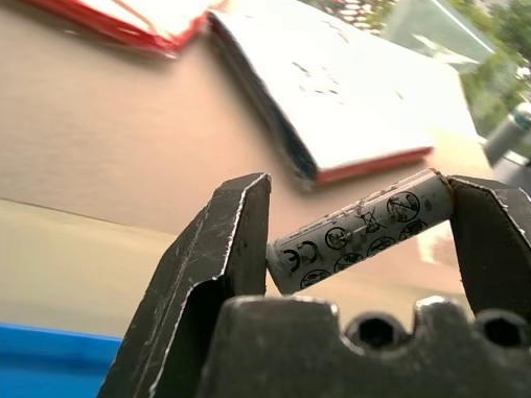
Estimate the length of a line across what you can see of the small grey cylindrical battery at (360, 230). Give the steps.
Actual span ≈ 1.4 cm
Edge pixels: (348, 205), (372, 255)
Span in the image = √((372 − 348)² + (255 − 205)²) = 55 px
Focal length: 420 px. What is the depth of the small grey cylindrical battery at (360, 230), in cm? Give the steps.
Distance from the camera = focal length × actual span / span in the image = 420 × 1.4 / 55 = 10.7 cm
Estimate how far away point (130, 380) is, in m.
0.059
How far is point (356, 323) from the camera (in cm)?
6.1
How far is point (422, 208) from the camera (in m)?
0.102
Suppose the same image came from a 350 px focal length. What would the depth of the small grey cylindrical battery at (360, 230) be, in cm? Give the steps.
Distance from the camera = focal length × actual span / span in the image = 350 × 1.4 / 55 = 8.9 cm
